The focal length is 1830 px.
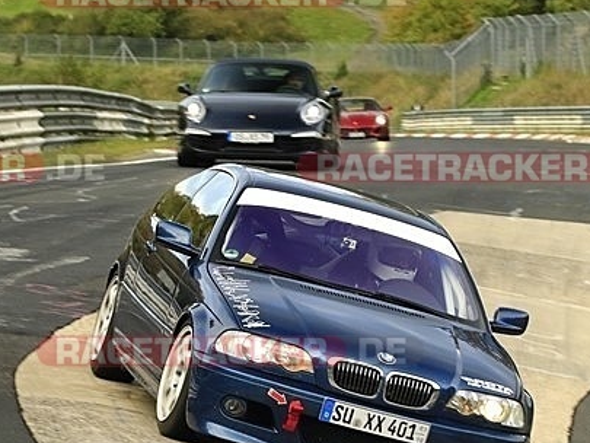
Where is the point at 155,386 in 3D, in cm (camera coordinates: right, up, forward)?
(-74, -87, 965)

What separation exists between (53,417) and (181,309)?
0.86 m

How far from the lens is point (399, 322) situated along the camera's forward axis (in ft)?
31.1

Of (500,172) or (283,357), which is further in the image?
(500,172)

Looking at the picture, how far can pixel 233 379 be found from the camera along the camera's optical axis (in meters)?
8.74

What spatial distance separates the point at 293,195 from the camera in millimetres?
10522

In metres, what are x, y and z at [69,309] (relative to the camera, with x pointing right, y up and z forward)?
(-1.69, -0.66, 13.62)

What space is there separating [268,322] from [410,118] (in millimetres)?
61237

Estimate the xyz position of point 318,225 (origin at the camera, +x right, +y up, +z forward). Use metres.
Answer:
(0.13, -0.02, 10.29)

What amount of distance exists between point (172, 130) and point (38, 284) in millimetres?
27440

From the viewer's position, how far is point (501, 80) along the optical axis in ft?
234

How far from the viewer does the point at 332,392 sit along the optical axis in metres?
8.74

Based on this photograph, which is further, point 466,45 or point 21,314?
point 466,45

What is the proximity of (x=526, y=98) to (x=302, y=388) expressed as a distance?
55.0m

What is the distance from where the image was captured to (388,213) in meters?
10.7

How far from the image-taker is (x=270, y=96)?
22.8 m

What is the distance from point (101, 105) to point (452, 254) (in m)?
24.1

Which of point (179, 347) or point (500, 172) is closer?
point (179, 347)

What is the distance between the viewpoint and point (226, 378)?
28.7 ft

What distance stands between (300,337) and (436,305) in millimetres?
1356

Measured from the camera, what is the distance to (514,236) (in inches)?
788

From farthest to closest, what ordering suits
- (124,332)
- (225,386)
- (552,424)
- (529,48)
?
(529,48), (552,424), (124,332), (225,386)

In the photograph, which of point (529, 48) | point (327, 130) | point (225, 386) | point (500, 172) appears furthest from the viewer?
point (529, 48)
